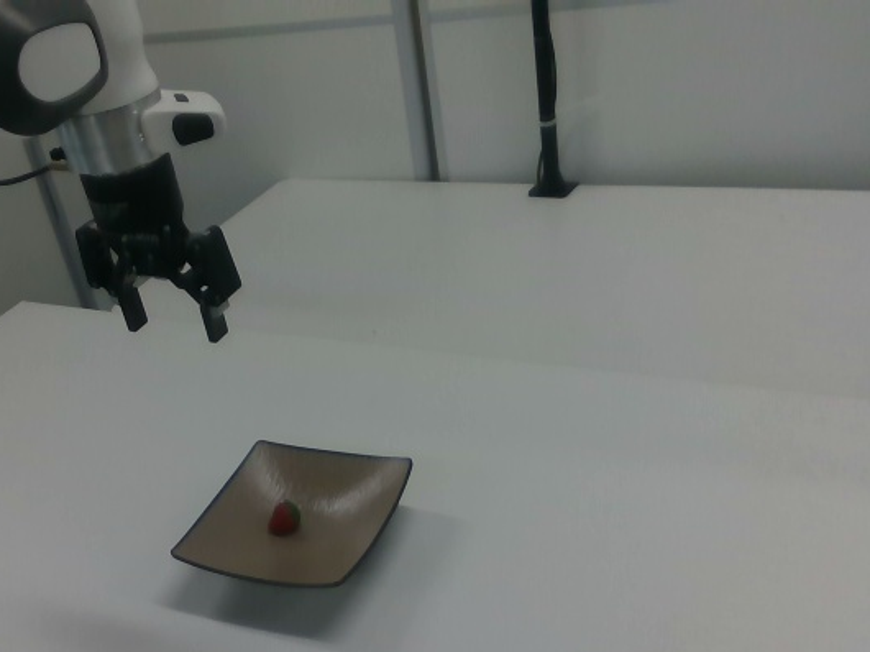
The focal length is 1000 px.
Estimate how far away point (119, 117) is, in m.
0.752
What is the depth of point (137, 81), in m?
0.755
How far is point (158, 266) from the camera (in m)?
0.839
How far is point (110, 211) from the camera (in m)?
0.800
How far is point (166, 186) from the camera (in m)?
0.806
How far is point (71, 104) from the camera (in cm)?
69.5
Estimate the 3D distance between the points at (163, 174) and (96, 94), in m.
0.087
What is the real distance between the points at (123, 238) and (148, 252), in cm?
3.3
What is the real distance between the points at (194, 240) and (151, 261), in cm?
5.0
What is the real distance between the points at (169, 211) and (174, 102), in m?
0.086
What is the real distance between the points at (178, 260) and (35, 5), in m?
0.235
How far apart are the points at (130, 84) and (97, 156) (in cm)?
6.0
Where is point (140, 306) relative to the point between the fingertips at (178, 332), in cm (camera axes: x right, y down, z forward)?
-3.8, -2.5, 1.6
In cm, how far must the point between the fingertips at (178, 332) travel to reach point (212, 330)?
5.2
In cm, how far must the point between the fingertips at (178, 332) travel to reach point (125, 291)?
6.0
